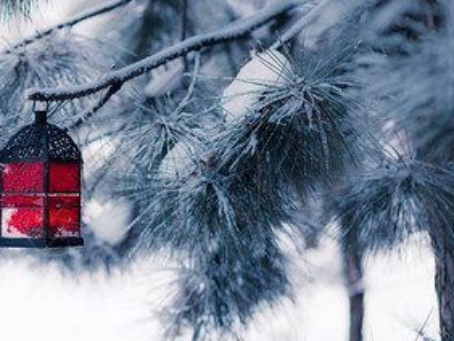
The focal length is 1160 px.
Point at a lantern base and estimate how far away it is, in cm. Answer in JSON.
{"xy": [39, 242], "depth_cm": 146.1}
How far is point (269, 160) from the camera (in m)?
1.53
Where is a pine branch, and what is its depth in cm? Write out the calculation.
Location: (168, 55)
Endpoints: (26, 97), (309, 0)
Size in pixels = sqrt((309 - 26)**2 + (97 - 0)**2) = 299 px
True size ~ 43.6 cm
Depth = focal length * true size / size in pixels = 1160 * 43.6 / 299 = 169.2 cm
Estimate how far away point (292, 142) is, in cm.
151.3
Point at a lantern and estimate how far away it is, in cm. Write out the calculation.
Location: (41, 188)
Endpoints: (39, 246), (41, 111)
Size in pixels = sqrt((41 - 39)**2 + (246 - 111)**2) = 135 px
True size ~ 17.3 cm
Depth = focal length * true size / size in pixels = 1160 * 17.3 / 135 = 148.7 cm
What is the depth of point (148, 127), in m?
1.66
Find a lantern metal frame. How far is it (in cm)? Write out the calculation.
Location: (44, 153)
Endpoints: (39, 246), (42, 111)
Size in pixels = sqrt((42 - 39)**2 + (246 - 111)**2) = 135 px
True size ~ 17.3 cm
Depth = focal length * true size / size in pixels = 1160 * 17.3 / 135 = 148.7 cm
